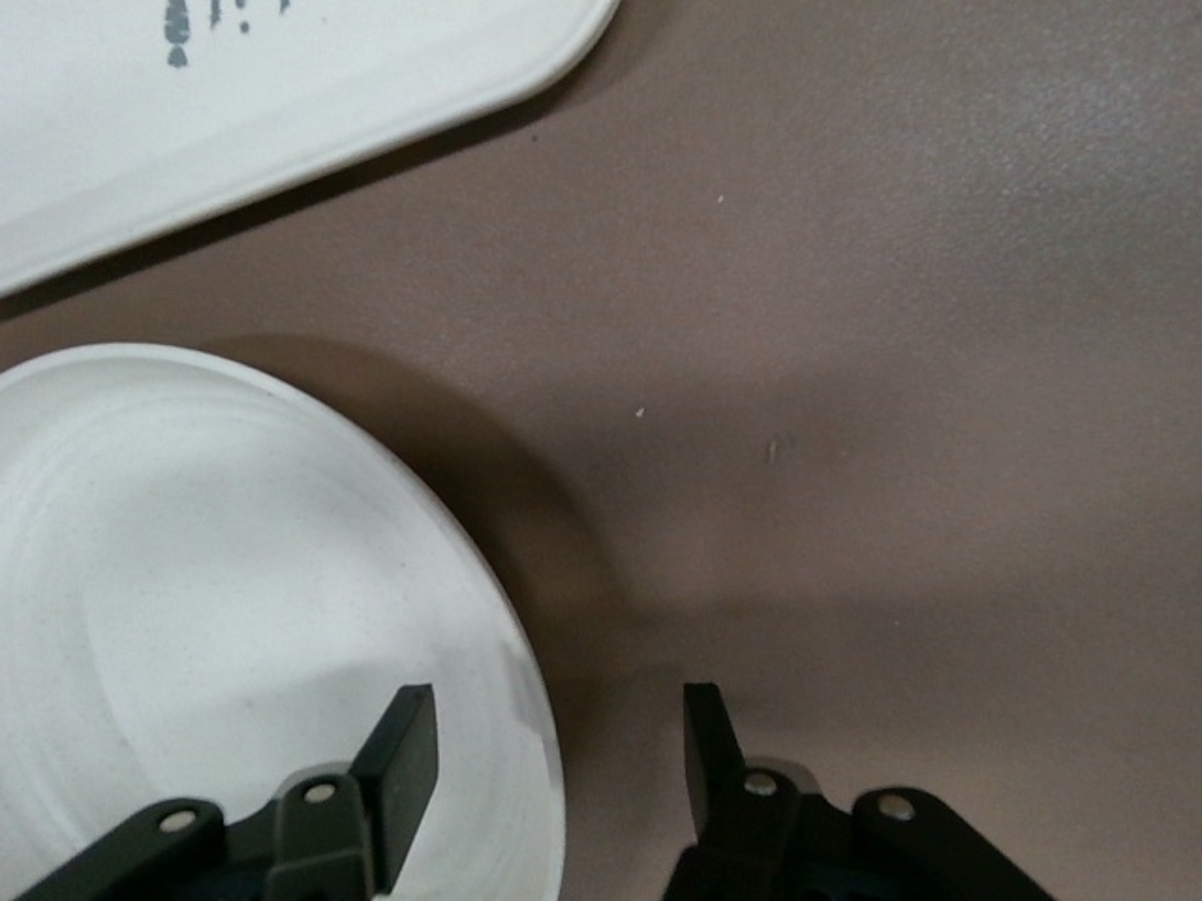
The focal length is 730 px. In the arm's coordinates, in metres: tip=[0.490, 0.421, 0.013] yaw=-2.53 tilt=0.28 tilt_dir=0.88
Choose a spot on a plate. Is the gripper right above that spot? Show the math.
Plate: at (231, 573)
Going straight down, the gripper lands at: (557, 717)
Gap right in the image ≈ -0.090 m
Gap up in the image ≈ 0.024 m
Image right, in the arm's axes = (cos(yaw), sin(yaw)) = (cos(-2.53), sin(-2.53)) = (-0.819, -0.574)
Image up, in the arm's axes = (-sin(yaw), cos(yaw)) = (0.574, -0.819)
Move = gap right · image right + gap up · image up = -0.090 · (-0.819, -0.574) + 0.024 · (0.574, -0.819) = (0.087, 0.032) m
Goal = tip + move = (0.490, 0.421) + (0.087, 0.032) = (0.577, 0.453) m
Distance to move = √(0.087² + 0.032²) = 0.093 m
Lined up (within 0.02 m)? 0.093 ≥ 0.02, so no
